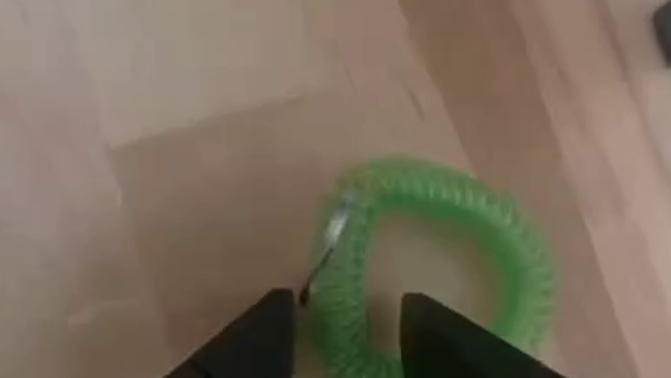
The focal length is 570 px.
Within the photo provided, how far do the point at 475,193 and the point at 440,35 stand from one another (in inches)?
1.35

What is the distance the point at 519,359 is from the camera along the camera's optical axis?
7.8cm

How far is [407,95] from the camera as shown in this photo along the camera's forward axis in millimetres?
116

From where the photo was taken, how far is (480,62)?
0.122 m

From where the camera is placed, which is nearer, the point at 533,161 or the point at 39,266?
the point at 39,266

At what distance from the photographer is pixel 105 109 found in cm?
10.0

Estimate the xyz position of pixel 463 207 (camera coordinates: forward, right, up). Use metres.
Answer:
(0.109, 0.024, -0.004)

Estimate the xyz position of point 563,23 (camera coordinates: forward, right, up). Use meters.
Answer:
(0.129, 0.050, 0.036)

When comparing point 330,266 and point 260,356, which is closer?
point 260,356

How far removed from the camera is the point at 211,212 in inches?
4.03

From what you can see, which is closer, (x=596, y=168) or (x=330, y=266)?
(x=330, y=266)

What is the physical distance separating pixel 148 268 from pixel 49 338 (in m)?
0.020

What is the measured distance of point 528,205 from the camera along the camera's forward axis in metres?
0.121

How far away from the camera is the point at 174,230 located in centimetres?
10.0

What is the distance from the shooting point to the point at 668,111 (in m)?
0.134

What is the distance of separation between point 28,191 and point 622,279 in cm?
12.0

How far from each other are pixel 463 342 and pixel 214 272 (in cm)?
4.5
